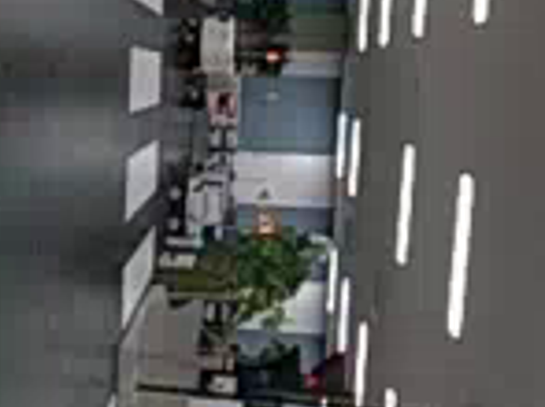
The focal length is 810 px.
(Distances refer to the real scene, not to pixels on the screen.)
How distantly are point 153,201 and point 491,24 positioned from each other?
3.936 m

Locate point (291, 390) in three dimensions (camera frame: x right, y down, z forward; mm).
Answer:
(125, 1575, 6994)

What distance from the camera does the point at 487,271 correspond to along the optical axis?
596.7 cm

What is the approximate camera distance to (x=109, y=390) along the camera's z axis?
640.4 centimetres

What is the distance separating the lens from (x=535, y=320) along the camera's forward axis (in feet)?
16.358

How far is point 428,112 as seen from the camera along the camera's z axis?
8.144 metres

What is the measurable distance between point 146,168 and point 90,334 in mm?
2607

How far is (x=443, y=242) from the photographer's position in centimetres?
732.7

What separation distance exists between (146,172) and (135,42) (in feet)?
4.940

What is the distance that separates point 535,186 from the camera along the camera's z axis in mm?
5080

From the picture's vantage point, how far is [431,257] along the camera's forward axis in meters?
7.722

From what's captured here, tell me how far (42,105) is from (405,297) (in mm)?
5598

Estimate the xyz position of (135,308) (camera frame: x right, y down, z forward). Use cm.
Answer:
(-129.4, 98.5, 746.3)

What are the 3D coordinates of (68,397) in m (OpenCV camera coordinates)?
(-1.280, 1.221, 4.952)

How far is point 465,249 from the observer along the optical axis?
6557 millimetres

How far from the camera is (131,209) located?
279.26 inches

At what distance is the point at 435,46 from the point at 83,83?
4.194 m

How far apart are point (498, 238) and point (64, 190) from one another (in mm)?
2950
